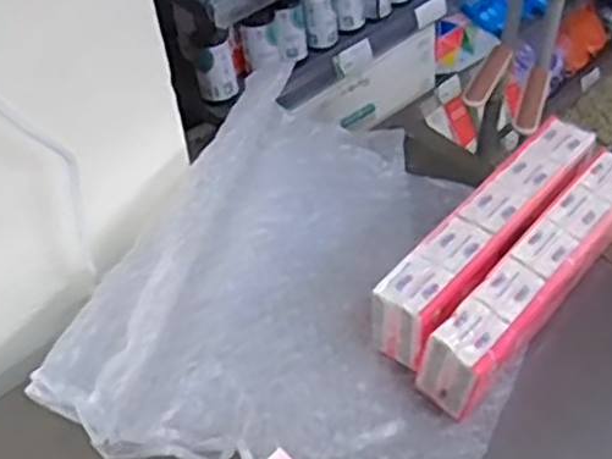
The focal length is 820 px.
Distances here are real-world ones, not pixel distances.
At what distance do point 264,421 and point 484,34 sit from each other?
121.9 cm

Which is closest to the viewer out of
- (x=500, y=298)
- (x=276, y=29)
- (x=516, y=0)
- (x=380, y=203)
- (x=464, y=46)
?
(x=500, y=298)

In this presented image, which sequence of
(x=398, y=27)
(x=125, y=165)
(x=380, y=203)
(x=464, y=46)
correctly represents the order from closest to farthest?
(x=125, y=165), (x=380, y=203), (x=398, y=27), (x=464, y=46)

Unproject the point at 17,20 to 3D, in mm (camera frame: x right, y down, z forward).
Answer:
(-202, -147, 581)

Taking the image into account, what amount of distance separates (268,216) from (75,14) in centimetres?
24.9

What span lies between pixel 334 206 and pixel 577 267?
0.780 ft

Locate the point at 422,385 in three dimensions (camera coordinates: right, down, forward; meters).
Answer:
(0.091, 0.122, 0.640)

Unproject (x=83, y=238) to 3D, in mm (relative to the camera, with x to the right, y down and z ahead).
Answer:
(-188, 8, 700)

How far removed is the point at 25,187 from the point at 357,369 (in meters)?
0.299

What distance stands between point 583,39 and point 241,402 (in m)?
1.829

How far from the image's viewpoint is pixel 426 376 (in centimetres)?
63.6

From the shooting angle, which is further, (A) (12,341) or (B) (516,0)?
(B) (516,0)

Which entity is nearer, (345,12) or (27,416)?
(27,416)

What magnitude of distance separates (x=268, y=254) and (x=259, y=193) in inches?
2.62

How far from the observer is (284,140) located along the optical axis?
0.801 metres

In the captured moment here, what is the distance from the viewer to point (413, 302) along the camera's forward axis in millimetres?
616

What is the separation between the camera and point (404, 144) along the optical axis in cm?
84.4

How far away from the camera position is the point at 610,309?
0.707 meters

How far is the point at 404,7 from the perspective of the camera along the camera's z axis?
1.416 m

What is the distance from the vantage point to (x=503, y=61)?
3.368 ft

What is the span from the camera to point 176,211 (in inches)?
26.74

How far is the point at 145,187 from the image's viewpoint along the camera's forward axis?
2.405 ft

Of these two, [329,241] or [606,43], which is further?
[606,43]
